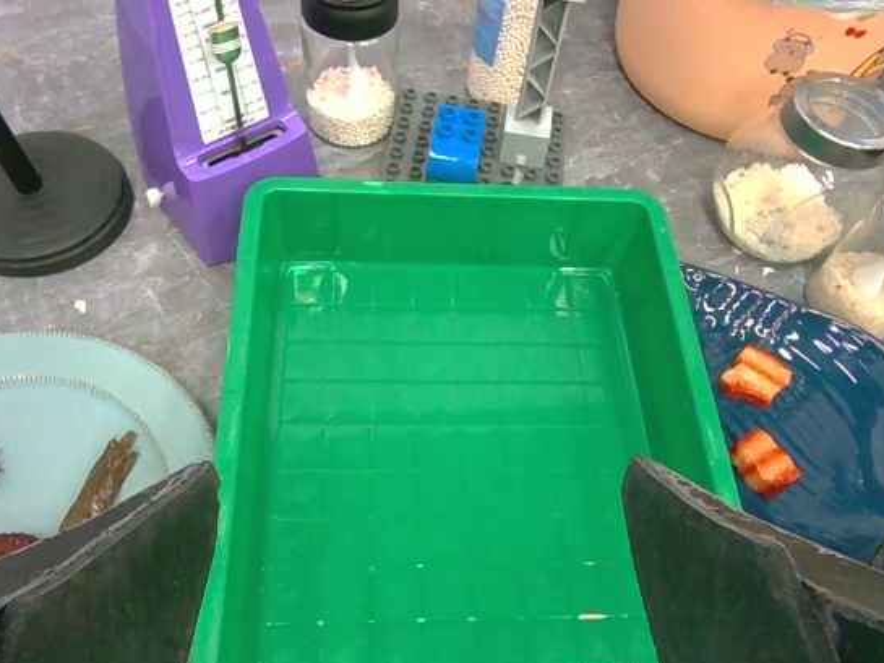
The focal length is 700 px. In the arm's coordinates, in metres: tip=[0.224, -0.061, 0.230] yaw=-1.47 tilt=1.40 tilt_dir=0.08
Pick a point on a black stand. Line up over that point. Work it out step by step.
Black stand: pixel (34, 206)
Where the gripper would land: (394, 657)
Error right in the picture ≈ -0.230 m
Error up in the picture ≈ 0.261 m
Picture right, in the arm's axes = (cos(yaw), sin(yaw)) = (cos(-1.47), sin(-1.47)) = (0.101, -0.995)
Picture up, in the arm's axes = (-sin(yaw), cos(yaw)) = (0.995, 0.101)
Move = error right · picture right + error up · picture up = -0.230 · (0.101, -0.995) + 0.261 · (0.995, 0.101) = (0.236, 0.255) m
Goal = tip + move = (0.224, -0.061) + (0.236, 0.255) = (0.460, 0.194) m
Length of the move = √(0.236² + 0.255²) = 0.347 m
Lined up already (within 0.02 m)? 0.347 ≥ 0.02, so no
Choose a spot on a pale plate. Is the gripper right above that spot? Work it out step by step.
Pale plate: pixel (31, 396)
Where the gripper would land: (394, 657)
Error right in the picture ≈ -0.202 m
Error up in the picture ≈ 0.132 m
Picture right, in the arm's axes = (cos(yaw), sin(yaw)) = (cos(-1.47), sin(-1.47)) = (0.101, -0.995)
Picture up, in the arm's axes = (-sin(yaw), cos(yaw)) = (0.995, 0.101)
Move = error right · picture right + error up · picture up = -0.202 · (0.101, -0.995) + 0.132 · (0.995, 0.101) = (0.111, 0.214) m
Goal = tip + move = (0.224, -0.061) + (0.111, 0.214) = (0.335, 0.153) m
Length of the move = √(0.111² + 0.214²) = 0.241 m
Lined up (within 0.02 m)? 0.241 ≥ 0.02, so no
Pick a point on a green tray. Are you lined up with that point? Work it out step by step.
Green tray: pixel (464, 363)
Where the gripper would land: (394, 657)
Error right in the picture ≈ 0.039 m
Error up in the picture ≈ 0.168 m
Picture right, in the arm's axes = (cos(yaw), sin(yaw)) = (cos(-1.47), sin(-1.47)) = (0.101, -0.995)
Picture up, in the arm's axes = (-sin(yaw), cos(yaw)) = (0.995, 0.101)
Move = error right · picture right + error up · picture up = 0.039 · (0.101, -0.995) + 0.168 · (0.995, 0.101) = (0.171, -0.022) m
Goal = tip + move = (0.224, -0.061) + (0.171, -0.022) = (0.395, -0.083) m
Length of the move = √(0.171² + (-0.022)²) = 0.172 m
Lined up (within 0.02 m)? 0.172 ≥ 0.02, so no
